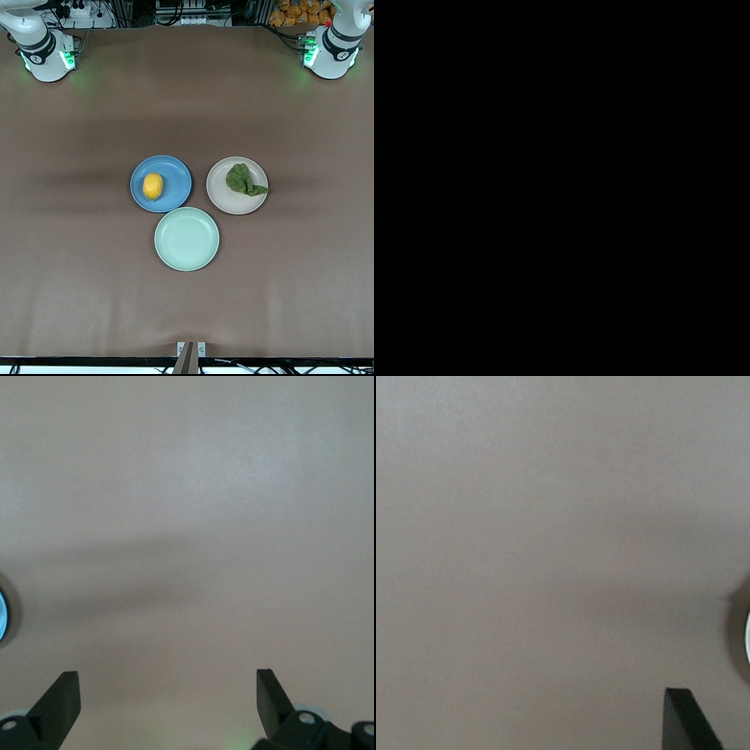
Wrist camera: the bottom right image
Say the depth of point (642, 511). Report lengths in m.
I'd estimate 0.606 m.
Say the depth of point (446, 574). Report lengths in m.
I'd estimate 0.618 m.
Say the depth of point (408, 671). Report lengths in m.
I'd estimate 0.645 m.
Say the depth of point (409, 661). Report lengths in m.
I'd estimate 0.642 m.
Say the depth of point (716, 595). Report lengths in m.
I'd estimate 0.631 m.
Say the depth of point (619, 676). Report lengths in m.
I'd estimate 0.651 m.
